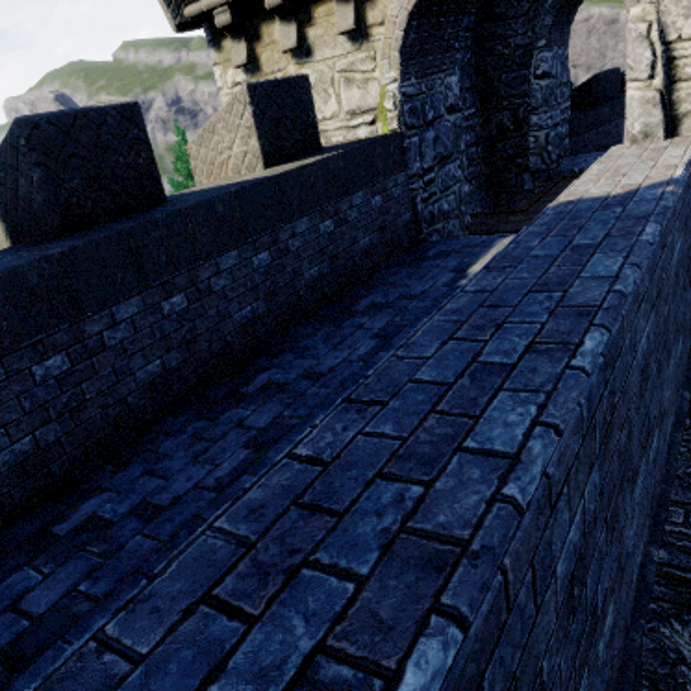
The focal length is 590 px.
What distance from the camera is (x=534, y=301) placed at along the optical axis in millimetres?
3368

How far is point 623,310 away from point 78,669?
9.38 feet

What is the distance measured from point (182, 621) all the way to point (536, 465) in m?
1.21

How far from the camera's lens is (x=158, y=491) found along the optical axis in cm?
411

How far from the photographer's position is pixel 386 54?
8.61 metres

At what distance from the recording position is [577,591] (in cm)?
253

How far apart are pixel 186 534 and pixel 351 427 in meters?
1.78

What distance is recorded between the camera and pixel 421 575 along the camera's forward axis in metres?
1.61

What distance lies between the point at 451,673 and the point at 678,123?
775 centimetres

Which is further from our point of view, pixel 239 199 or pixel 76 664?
pixel 239 199

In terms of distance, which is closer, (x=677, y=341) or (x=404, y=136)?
(x=677, y=341)

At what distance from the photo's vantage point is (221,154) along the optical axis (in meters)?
7.47

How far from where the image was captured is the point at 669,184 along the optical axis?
5.31m

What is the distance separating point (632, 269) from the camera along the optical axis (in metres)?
3.56

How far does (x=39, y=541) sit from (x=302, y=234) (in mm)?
4351

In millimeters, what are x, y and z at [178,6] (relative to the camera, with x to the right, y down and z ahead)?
(-2701, -5381, 9494)

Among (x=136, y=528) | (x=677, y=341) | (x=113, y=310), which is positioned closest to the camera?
(x=136, y=528)

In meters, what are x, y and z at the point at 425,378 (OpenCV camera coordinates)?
(0.34, 0.16, 2.71)

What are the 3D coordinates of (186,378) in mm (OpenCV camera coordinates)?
(-1509, 324, 5419)

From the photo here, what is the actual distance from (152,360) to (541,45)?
13587mm

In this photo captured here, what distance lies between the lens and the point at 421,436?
226cm

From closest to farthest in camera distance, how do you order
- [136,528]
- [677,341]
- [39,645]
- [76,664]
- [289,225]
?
[76,664] < [39,645] < [136,528] < [677,341] < [289,225]

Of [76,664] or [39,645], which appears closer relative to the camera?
[76,664]
